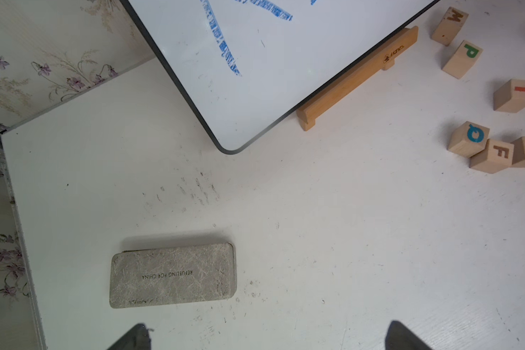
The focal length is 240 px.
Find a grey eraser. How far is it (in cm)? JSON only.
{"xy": [172, 275], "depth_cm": 30.5}
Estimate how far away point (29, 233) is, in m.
0.370
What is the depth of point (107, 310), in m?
0.335
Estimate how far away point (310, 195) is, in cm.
34.5
